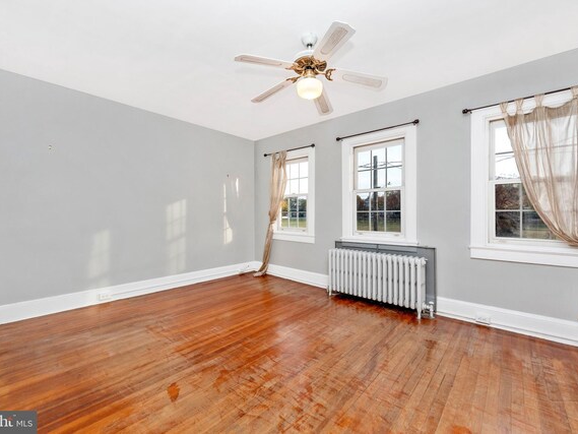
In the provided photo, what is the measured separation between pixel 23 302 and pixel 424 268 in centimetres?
468

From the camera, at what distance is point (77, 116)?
3.46 meters

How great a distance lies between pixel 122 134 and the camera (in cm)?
384

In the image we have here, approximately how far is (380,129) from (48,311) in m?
4.82

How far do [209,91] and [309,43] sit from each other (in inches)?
64.5

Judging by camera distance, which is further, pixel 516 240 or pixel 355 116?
pixel 355 116

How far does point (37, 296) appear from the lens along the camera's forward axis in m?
3.18

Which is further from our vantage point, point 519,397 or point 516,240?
point 516,240

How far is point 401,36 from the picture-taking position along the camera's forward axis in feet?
7.69

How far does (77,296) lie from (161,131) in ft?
8.43

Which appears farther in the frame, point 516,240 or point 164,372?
point 516,240

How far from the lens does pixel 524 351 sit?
7.87 ft

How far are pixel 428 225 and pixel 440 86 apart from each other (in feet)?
5.56

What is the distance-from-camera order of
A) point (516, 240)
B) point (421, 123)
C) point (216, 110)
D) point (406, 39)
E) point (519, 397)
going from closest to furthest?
point (519, 397)
point (406, 39)
point (516, 240)
point (421, 123)
point (216, 110)

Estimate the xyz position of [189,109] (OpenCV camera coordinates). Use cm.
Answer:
(-148, -161, 402)

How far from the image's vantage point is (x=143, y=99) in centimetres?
369

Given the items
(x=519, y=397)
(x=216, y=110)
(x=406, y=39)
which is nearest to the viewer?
(x=519, y=397)

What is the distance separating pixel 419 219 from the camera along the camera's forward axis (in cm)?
346

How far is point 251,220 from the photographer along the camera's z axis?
5649 mm

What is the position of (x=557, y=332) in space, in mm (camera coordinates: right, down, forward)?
(2595, 1119, 2573)

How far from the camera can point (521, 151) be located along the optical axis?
275 cm

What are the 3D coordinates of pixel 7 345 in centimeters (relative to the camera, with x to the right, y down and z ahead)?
(-260, 118, 251)

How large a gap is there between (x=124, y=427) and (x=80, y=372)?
856mm
